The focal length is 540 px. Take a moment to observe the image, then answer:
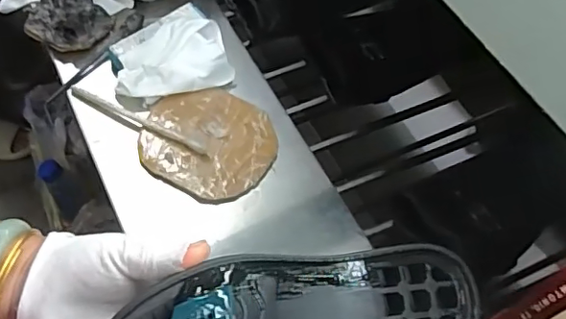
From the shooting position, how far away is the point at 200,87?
0.671 metres

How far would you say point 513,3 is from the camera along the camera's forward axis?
382 mm

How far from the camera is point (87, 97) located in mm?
659

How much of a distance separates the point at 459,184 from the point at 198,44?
353mm

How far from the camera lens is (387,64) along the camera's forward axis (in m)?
0.778

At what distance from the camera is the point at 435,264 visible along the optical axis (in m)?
0.321

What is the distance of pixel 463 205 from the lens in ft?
2.107

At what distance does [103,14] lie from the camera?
723 mm

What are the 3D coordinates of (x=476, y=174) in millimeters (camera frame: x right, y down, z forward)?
(213, 20, 673)

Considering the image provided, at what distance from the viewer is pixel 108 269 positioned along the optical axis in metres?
0.290

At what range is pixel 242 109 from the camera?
0.670 metres

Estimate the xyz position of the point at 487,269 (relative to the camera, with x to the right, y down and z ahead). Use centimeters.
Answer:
(21.8, 12.4, 64.1)

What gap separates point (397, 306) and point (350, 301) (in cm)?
2.7

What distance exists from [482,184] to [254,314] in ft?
1.408

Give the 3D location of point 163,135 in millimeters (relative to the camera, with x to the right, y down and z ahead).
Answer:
(-144, -27, 628)
